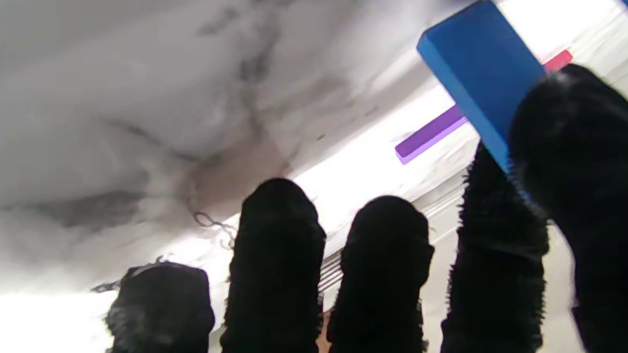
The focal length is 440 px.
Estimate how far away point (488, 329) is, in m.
0.115
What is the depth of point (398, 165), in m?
0.250
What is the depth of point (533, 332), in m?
0.116
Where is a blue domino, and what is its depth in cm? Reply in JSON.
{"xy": [478, 57], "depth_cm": 10.1}
